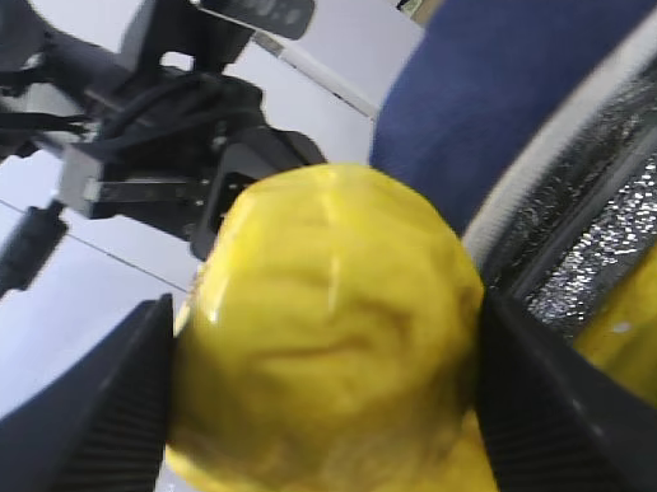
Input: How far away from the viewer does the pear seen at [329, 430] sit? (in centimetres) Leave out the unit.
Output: 10.3
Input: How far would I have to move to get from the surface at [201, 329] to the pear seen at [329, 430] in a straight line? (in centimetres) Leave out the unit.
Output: 2.7
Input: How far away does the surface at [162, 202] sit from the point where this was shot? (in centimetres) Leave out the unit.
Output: 23.8
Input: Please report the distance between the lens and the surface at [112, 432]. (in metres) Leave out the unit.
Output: 0.085
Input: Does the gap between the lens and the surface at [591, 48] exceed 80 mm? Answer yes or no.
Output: yes
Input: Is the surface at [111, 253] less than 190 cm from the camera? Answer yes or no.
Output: yes
